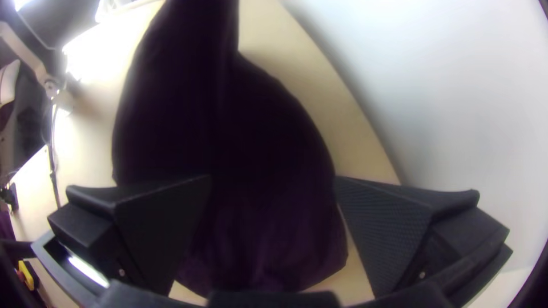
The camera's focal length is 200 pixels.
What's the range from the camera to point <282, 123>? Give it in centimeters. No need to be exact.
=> 35
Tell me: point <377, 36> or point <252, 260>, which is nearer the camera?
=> point <252, 260>
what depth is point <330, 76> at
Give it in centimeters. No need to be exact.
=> 48
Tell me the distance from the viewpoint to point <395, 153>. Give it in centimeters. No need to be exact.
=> 61
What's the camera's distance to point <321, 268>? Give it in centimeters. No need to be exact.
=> 26
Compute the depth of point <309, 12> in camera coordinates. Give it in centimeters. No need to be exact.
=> 72
